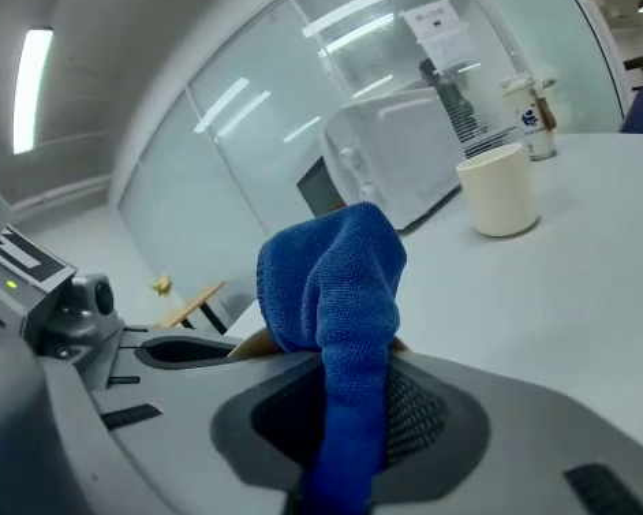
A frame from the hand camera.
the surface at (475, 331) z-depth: 12 cm.
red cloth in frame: No.
